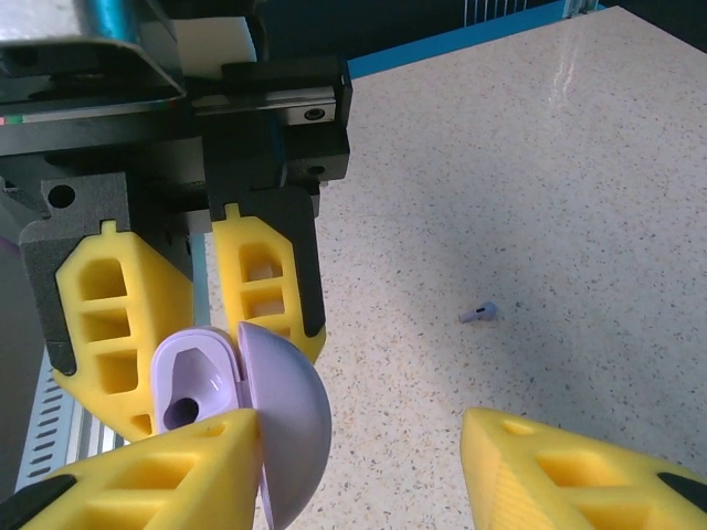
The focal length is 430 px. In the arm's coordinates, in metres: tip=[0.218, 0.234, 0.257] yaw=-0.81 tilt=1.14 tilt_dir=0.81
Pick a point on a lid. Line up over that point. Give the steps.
Lid: pixel (285, 424)
Where the gripper would land: below the picture
Error right in the picture ~ -0.015 m
Error up in the picture ~ 0.000 m
Picture right, in the arm's axes = (cos(yaw), sin(yaw)) = (cos(-0.81), sin(-0.81)) = (0.689, -0.724)
Picture up, in the arm's axes = (-sin(yaw), cos(yaw)) = (0.724, 0.689)
Move = error right * picture right + error up * picture up = -0.015 * (0.689, -0.724) + 0.000 * (0.724, 0.689) = (-0.010, 0.011) m
Target = tip + move = (0.218, 0.234) + (-0.010, 0.011) = (0.208, 0.245) m
Length of the move = sqrt((-0.010)**2 + 0.011**2) = 0.015 m
Lined up already (within 0.02 m)? 0.015 < 0.02, so yes
